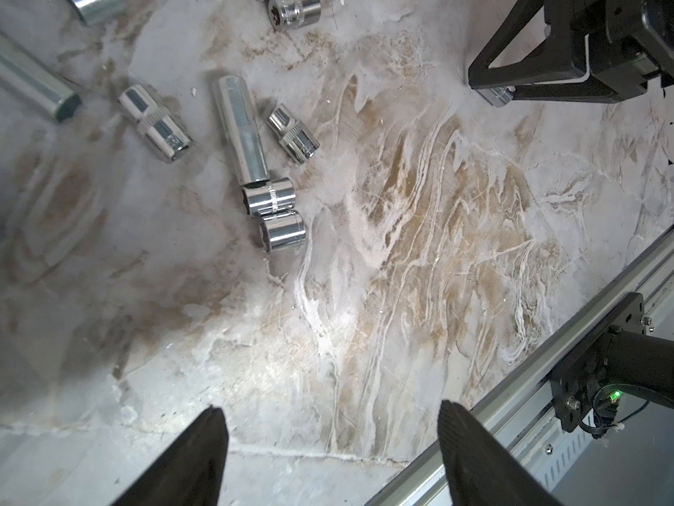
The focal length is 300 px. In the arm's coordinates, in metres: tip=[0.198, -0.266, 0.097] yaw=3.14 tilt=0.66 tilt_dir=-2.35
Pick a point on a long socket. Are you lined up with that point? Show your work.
Long socket: at (241, 128)
Going straight down, the gripper lands at: (263, 344)
Gap right in the picture ~ -0.014 m
Gap up in the picture ~ 0.106 m
Picture right, in the arm's axes = (cos(yaw), sin(yaw)) = (cos(3.14), sin(3.14)) = (-1.000, 0.002)
Picture up, in the arm's axes = (-sin(yaw), cos(yaw)) = (-0.002, -1.000)
Move = gap right * picture right + gap up * picture up = -0.014 * (-1.000, 0.002) + 0.106 * (-0.002, -1.000) = (0.014, -0.106) m
New position = tip + move = (0.198, -0.266) + (0.014, -0.106) = (0.212, -0.372) m
Length of the move = sqrt(0.014**2 + (-0.106)**2) = 0.107 m
Lined up (within 0.02 m)? 0.107 >= 0.02, so no
